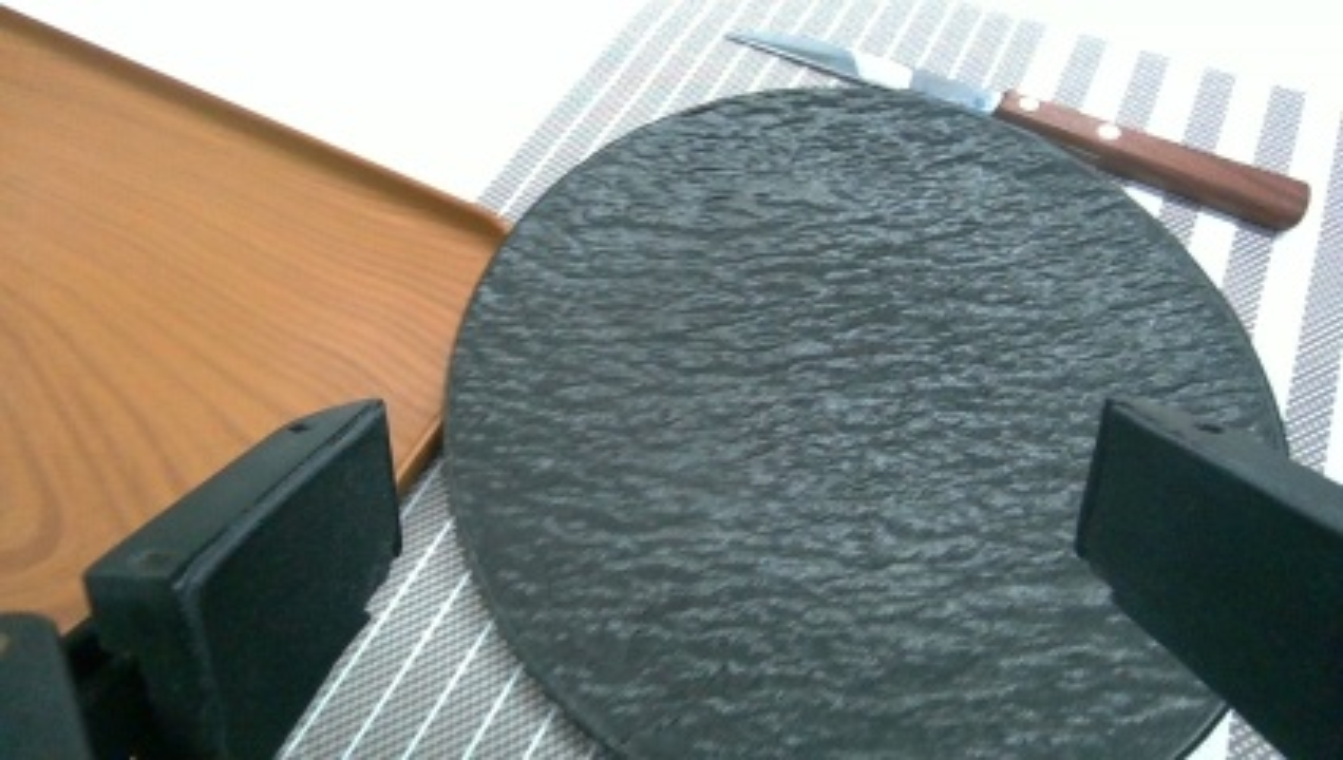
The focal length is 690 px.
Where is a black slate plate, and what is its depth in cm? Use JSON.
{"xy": [821, 308], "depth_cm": 20.1}
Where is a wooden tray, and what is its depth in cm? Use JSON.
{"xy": [239, 277], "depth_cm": 22.6}
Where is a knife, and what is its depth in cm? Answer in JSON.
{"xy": [1252, 194], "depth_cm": 21.4}
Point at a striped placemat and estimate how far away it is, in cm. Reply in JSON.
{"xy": [432, 695], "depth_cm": 16.8}
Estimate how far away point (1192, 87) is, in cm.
25.0
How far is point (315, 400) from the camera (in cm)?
20.4
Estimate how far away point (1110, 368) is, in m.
0.183
